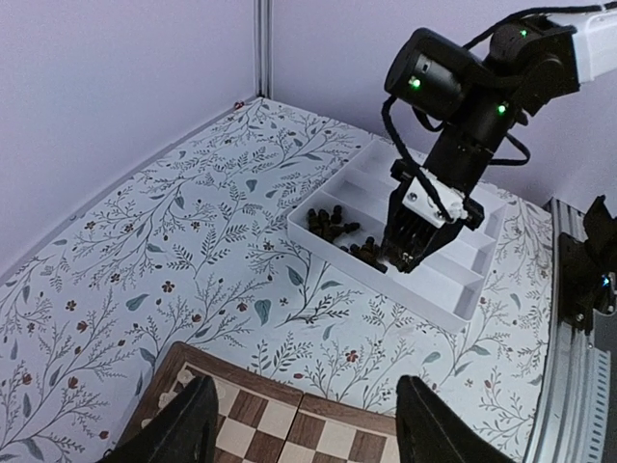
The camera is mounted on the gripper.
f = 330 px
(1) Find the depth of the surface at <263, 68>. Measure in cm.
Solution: 74.7 centimeters
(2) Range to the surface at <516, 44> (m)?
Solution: 0.206 meters
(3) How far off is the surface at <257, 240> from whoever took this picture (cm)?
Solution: 44.5 centimeters
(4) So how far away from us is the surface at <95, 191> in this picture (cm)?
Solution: 50.5 centimeters
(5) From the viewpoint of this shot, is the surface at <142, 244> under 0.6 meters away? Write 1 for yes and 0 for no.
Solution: 1
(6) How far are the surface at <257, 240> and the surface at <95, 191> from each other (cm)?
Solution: 32.6 centimeters
